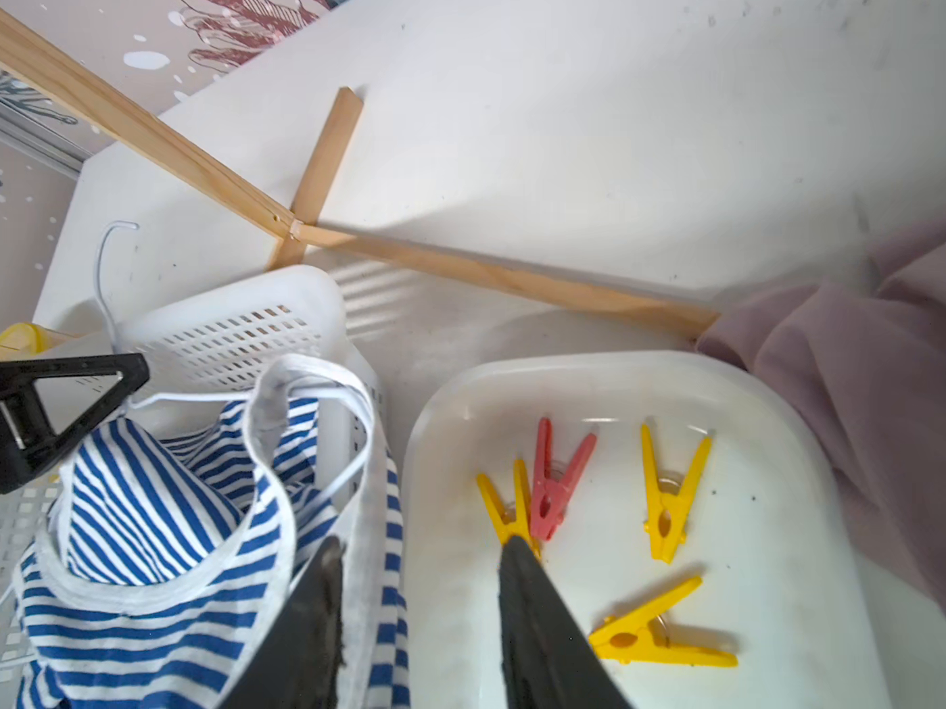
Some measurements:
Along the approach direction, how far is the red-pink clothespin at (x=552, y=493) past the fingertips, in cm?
It's 10.6 cm.

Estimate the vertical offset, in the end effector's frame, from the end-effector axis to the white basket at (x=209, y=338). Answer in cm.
It's 6.8 cm down in the gripper's frame.

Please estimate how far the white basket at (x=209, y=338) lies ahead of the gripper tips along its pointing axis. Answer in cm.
19.3 cm in the pointing direction.

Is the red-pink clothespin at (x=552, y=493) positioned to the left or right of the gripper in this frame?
Right, judging by the image.

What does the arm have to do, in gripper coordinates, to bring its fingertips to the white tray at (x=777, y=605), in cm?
Go 14.5 cm right, 9.8 cm down and 5.1 cm forward.

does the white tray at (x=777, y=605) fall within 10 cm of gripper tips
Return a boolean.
false

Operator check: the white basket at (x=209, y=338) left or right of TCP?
The answer is left.

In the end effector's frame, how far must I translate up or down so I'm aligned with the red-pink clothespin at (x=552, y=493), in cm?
You'd move 10.0 cm down.

